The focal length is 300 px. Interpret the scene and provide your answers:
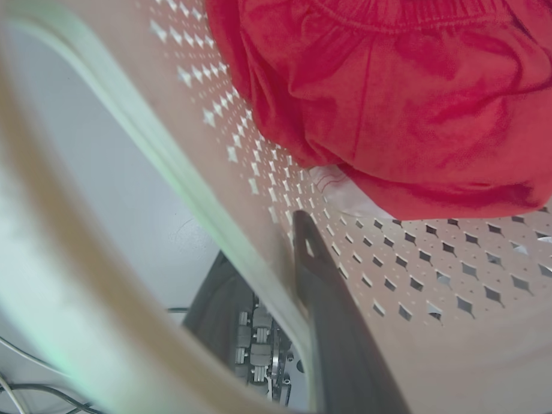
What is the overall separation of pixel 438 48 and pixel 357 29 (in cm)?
3.8

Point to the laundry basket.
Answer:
[439, 276]

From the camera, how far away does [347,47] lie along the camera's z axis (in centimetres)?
13.6

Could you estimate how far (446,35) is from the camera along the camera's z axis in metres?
0.129

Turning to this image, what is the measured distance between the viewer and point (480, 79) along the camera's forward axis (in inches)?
4.97

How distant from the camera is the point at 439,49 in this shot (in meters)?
0.129

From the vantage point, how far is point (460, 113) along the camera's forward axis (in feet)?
0.423

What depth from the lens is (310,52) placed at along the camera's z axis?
0.140 metres

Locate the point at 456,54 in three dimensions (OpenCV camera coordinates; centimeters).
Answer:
(8.1, -6.9, 12.7)

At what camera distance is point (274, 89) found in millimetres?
150

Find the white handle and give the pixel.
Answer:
(97, 247)

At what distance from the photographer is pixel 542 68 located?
0.406 feet

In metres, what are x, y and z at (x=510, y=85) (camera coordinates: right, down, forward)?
(0.106, -0.055, 0.126)
